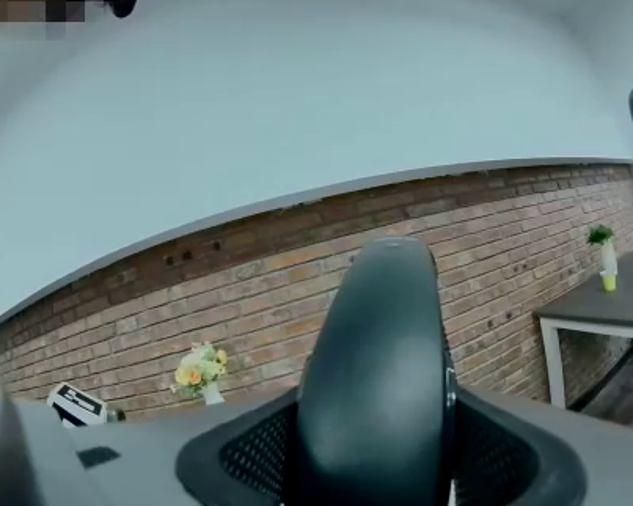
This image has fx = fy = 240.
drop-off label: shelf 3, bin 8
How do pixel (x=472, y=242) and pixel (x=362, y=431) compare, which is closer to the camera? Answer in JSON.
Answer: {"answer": "pixel (x=362, y=431)"}
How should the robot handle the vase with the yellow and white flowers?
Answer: Grip the vase gently and keep it upright so the flowers aren't crushed.
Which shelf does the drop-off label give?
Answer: The drop-off label gives shelf 3.
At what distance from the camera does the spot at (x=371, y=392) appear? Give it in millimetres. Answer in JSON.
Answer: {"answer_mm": 77}
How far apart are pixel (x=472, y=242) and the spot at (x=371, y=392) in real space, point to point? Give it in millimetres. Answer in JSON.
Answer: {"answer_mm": 932}
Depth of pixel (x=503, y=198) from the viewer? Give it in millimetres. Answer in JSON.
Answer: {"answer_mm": 816}
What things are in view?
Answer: Brick wall, flowers in a vase, green plant, tables, large dark rounded object
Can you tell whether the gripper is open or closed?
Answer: No, it isn't clear
